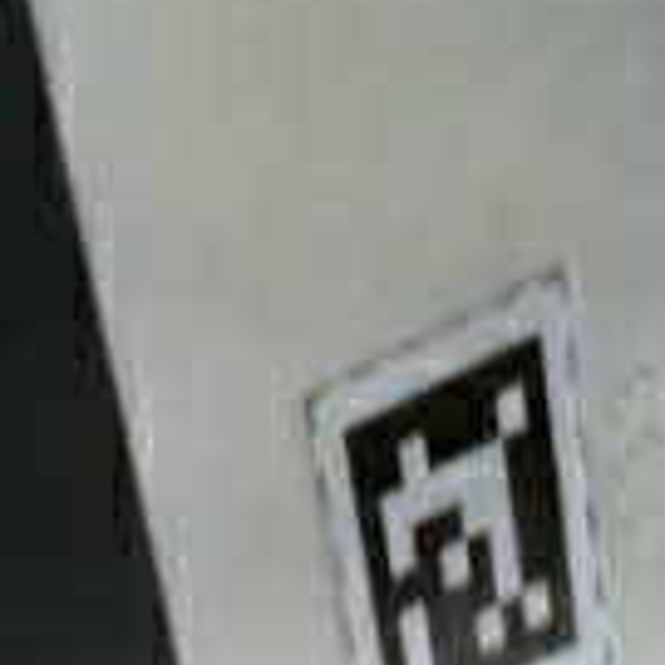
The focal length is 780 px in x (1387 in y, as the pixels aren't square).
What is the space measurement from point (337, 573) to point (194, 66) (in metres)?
0.030

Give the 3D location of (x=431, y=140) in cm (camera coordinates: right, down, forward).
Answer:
(0.9, -1.0, 7.0)

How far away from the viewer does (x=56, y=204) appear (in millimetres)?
249

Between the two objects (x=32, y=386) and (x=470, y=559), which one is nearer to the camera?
(x=470, y=559)

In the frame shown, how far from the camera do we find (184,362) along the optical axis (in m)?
0.074

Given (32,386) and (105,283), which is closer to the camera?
(105,283)

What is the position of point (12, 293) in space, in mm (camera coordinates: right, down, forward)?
(-100, -7, 256)

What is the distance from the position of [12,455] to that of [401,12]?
23.0 cm

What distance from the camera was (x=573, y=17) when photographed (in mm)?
68

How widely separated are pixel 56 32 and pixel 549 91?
0.043m

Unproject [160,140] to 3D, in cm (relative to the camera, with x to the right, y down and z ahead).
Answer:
(-1.5, -1.0, 7.1)

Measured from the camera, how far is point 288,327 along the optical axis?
0.073m

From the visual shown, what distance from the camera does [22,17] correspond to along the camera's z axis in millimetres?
238

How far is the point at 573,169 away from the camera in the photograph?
7.0 cm

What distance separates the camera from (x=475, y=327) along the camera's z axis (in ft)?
0.239

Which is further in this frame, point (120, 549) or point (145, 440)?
point (120, 549)

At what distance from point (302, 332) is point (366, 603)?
0.017 metres

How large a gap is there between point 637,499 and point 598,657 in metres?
0.010

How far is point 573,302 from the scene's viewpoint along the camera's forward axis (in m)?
0.072

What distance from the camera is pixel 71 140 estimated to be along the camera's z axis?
0.071 m
